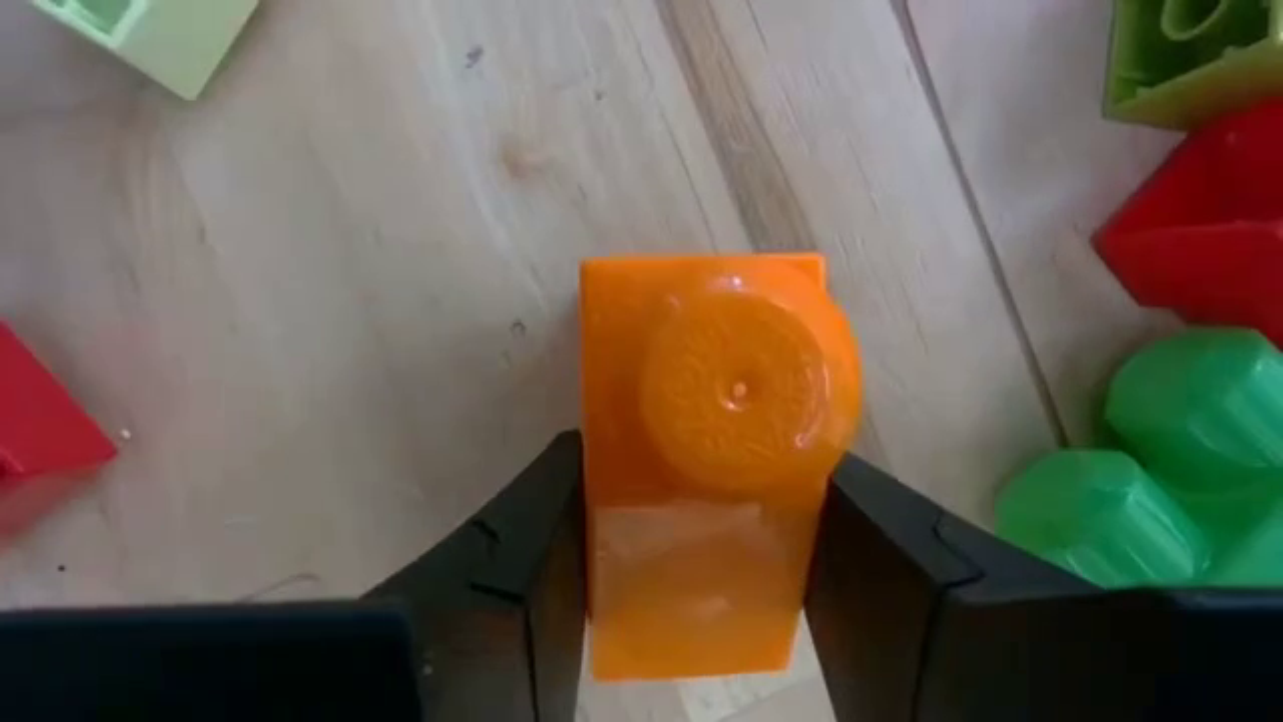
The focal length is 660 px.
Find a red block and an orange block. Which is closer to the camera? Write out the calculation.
Red block: pixel (1191, 239), depth ~ 11.0 cm
Orange block: pixel (718, 341), depth ~ 6.7 cm
Depths: 6.7 < 11.0
Answer: orange block
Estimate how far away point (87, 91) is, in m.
0.105
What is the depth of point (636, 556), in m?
0.079
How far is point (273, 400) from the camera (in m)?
0.109
